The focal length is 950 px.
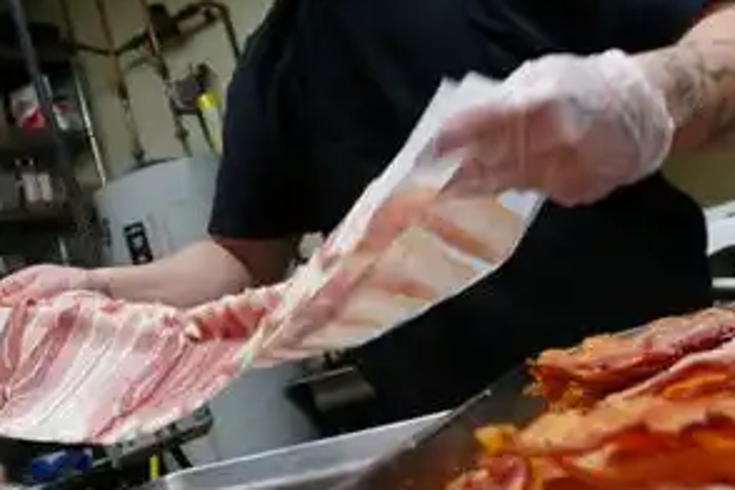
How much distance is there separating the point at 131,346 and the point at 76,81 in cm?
309

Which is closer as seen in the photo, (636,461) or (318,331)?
(636,461)

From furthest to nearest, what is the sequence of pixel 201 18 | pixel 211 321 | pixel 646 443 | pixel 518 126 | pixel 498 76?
pixel 201 18 → pixel 498 76 → pixel 211 321 → pixel 518 126 → pixel 646 443

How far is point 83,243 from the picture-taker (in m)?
1.36

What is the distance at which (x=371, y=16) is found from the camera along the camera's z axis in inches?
50.4

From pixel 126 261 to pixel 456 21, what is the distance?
2.09 metres

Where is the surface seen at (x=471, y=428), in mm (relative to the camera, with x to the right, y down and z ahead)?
(77, 134, 700)

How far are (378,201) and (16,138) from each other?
3.10 m

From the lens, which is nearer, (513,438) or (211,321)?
(513,438)

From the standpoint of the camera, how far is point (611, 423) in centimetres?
47

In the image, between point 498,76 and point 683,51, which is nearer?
point 683,51

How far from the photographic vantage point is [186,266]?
55.6 inches

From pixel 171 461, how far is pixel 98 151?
1.51 metres

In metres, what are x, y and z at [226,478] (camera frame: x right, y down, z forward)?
(-0.16, 0.26, 1.08)

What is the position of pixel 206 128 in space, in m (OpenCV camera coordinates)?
(-0.57, -0.42, 3.38)

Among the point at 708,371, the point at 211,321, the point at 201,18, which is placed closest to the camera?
the point at 708,371

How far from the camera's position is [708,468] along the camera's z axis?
416 mm

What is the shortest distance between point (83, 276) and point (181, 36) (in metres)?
2.56

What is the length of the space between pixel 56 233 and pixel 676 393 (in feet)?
11.4

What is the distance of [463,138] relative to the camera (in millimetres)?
670

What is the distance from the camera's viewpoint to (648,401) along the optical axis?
507mm

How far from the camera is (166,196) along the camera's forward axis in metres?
3.06

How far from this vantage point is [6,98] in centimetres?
370
